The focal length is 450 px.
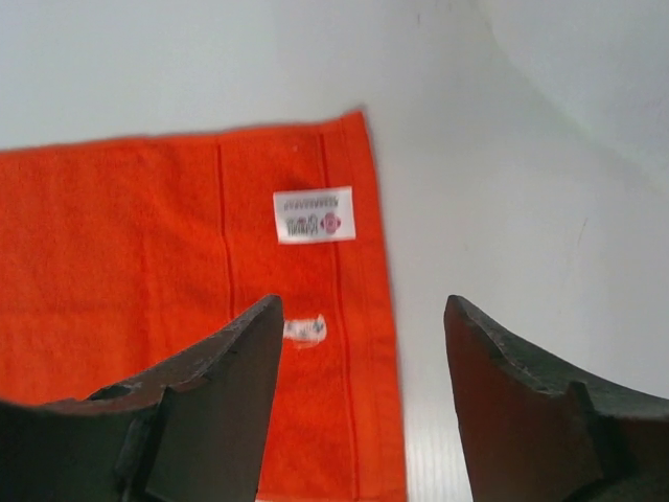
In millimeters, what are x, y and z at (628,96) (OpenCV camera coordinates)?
(145, -76, 209)

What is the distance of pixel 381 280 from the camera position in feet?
0.873

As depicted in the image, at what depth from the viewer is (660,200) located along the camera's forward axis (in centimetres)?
21.7

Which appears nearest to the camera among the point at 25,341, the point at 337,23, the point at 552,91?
the point at 552,91

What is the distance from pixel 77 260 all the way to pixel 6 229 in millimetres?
71

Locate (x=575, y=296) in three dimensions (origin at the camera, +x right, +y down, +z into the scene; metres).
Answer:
(0.130, 0.024, 0.233)

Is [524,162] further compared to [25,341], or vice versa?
[25,341]

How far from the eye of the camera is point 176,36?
30.6 centimetres

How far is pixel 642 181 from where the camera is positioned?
22.0 cm

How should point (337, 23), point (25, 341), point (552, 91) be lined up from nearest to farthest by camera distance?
point (552, 91) < point (337, 23) < point (25, 341)

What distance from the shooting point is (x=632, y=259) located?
22.2 cm

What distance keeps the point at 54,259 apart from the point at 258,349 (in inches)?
11.77

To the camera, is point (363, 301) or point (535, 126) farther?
point (363, 301)

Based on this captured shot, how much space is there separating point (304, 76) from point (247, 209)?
3.53 inches

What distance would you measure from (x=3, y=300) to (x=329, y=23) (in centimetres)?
31.8

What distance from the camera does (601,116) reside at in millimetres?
221

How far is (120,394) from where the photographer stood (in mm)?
74

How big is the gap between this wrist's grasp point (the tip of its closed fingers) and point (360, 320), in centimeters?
12.4

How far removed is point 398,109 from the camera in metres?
0.260

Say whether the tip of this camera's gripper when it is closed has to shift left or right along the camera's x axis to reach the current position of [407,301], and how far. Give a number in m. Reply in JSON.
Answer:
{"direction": "right", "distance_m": 0.033}

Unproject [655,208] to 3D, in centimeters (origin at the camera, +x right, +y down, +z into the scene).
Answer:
(16.5, -2.2, 21.8)

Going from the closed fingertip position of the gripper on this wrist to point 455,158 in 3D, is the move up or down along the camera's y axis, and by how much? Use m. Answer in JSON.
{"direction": "up", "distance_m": 0.069}

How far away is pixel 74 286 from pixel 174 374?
0.985 feet

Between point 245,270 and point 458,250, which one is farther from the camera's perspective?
point 245,270

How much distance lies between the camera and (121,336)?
0.327m

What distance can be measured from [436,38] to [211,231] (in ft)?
0.596

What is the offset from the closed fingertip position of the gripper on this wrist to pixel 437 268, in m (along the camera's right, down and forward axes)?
(0.050, -0.007, 0.107)
